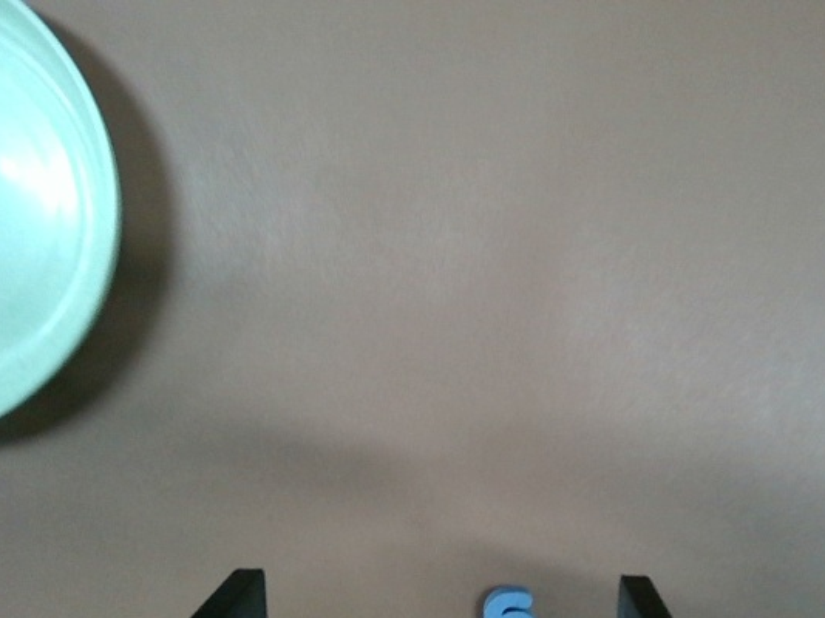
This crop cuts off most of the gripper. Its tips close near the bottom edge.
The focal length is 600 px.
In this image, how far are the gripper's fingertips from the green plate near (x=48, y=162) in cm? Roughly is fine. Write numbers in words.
Twenty-five centimetres.
